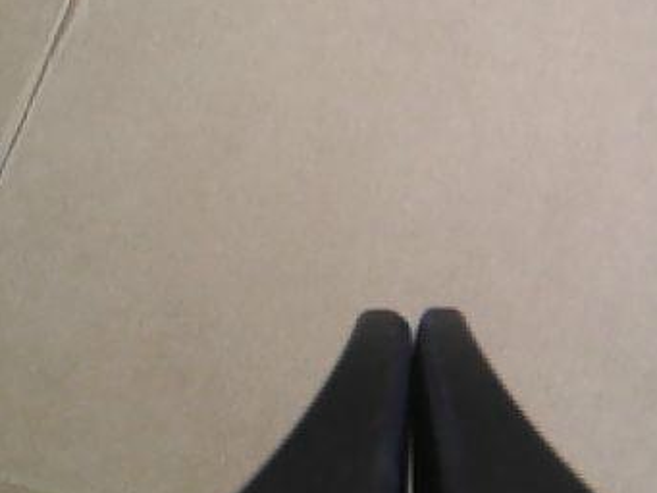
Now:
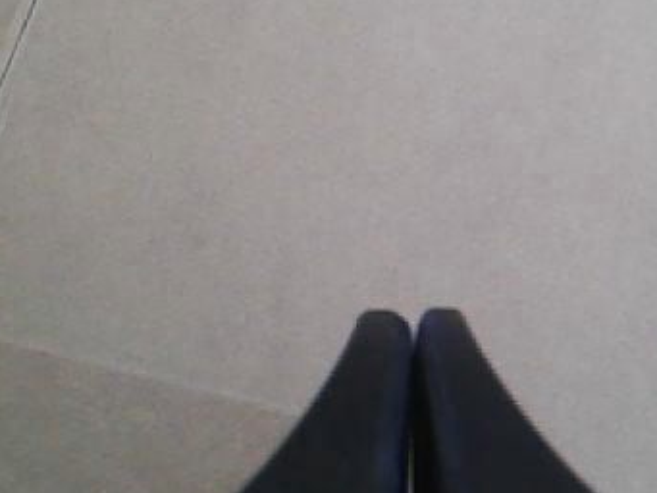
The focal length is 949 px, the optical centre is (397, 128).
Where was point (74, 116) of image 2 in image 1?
[62, 241]
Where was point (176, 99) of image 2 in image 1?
[167, 227]
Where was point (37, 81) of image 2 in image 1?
[26, 202]
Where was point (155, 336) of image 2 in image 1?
[132, 476]
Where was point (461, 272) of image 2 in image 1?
hidden
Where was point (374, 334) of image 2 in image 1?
on the gripper
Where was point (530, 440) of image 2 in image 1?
on the gripper
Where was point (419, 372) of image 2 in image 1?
on the gripper
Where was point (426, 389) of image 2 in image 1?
on the gripper
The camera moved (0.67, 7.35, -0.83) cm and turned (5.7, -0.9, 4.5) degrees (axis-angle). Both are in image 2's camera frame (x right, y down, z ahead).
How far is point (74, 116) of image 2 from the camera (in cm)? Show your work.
Same point in image 1: (62, 241)
Lens distortion: small
Without the rotation = (62, 241) rotated by (-5.7, 0.9, -4.5) degrees = (86, 363)
Shift in y = 363 - 116 = 247 px
Pixels from centre = 363 - 128 = 235 px
Depth = (focal length × move down - pixels from centre × move ahead) / shift = (949 × 7.35 - 235 × (-0.83)) / 247 = (6975.15 - (-195.05)) / 247 = 7170.2 / 247 = 29.0 cm
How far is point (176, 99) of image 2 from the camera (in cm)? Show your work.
Same point in image 1: (167, 227)
Lens distortion: small
Without the rotation = (167, 227) rotated by (-5.7, 0.9, -4.5) degrees = (191, 341)
Shift in y = 341 - 99 = 242 px
Pixels from centre = 341 - 128 = 213 px
Depth = (focal length × move down - pixels from centre × move ahead) / shift = (949 × 7.35 - 213 × (-0.83)) / 242 = (6975.15 - (-176.79)) / 242 = 7151.94 / 242 = 29.6 cm
